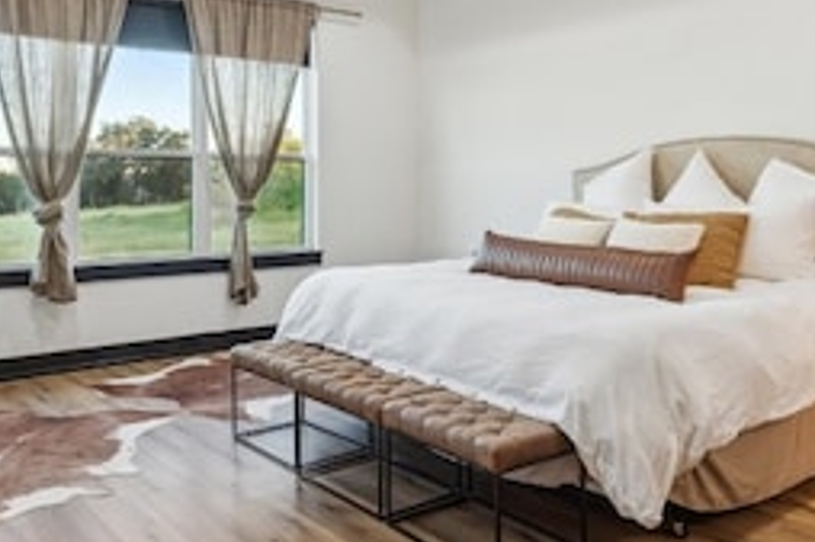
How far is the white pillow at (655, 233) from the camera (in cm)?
353.5
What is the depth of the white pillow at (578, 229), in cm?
401.2
